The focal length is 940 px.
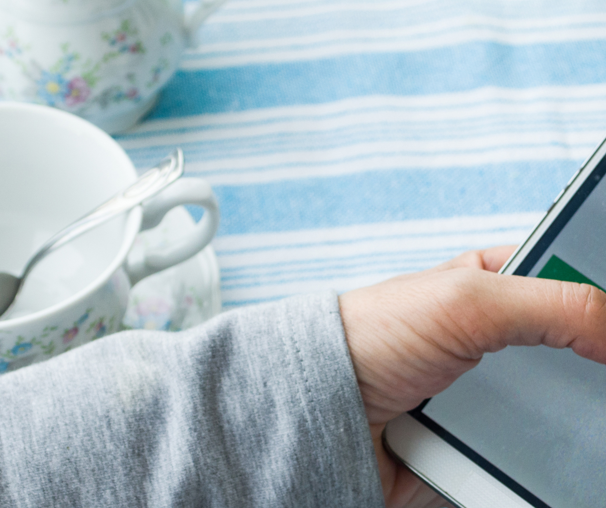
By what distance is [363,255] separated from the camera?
0.43m

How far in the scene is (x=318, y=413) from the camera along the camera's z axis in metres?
0.31

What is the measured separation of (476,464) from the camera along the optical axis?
33 centimetres

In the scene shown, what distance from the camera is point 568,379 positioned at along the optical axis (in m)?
0.34

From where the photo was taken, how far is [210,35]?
1.71 ft

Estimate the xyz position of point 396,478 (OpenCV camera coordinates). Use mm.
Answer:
(37, 89, 368)

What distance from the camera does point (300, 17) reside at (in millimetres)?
523

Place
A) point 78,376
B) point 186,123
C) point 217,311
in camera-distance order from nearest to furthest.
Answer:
point 78,376 → point 217,311 → point 186,123

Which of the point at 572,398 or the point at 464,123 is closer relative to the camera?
the point at 572,398

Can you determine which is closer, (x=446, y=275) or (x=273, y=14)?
(x=446, y=275)

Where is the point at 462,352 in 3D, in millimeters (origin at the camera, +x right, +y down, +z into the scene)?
(54, 34, 318)

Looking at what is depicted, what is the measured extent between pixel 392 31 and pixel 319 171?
0.10m

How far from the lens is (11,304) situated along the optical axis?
406mm

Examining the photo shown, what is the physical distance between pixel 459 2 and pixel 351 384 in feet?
0.94

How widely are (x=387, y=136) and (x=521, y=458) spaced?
0.19 meters

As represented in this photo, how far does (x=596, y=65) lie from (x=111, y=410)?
1.05 ft

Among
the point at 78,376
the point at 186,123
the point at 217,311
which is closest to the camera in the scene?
the point at 78,376

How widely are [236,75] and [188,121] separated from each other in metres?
0.04

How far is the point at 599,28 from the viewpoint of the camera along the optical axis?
1.65 ft

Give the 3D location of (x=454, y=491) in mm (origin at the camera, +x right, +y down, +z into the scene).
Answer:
(54, 85, 333)

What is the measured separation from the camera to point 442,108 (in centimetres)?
48

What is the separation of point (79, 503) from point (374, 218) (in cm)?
20
